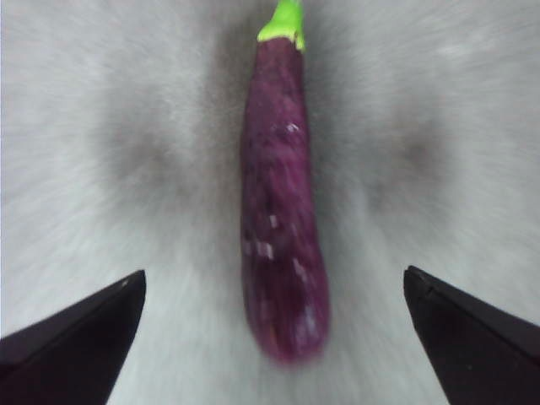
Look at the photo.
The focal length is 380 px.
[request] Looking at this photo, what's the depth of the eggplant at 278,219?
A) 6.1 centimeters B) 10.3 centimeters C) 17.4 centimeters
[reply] C
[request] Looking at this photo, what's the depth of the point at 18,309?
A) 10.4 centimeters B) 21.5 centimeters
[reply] B
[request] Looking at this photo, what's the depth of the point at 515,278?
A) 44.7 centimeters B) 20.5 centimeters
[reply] B
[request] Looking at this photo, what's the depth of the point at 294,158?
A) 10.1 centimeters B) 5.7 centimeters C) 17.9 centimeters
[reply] C
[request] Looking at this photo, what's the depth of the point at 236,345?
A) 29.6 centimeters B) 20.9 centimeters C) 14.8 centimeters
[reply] B
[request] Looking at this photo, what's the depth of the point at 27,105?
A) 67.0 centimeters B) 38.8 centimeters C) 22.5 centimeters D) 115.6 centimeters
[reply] C
